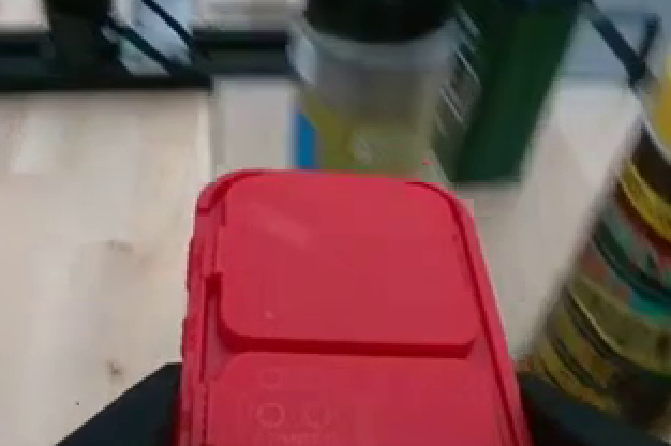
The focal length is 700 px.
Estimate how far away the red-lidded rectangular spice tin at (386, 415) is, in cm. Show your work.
True span ~ 4.5 cm
Edges: (176, 415), (524, 415)
Span in pixels = 524 - 176 = 348 px
Distance from the camera = focal length * true span / span in pixels = 700 * 4.5 / 348 = 9.1 cm
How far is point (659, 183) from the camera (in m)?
0.139
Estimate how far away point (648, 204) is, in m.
0.143
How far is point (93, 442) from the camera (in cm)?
7.8
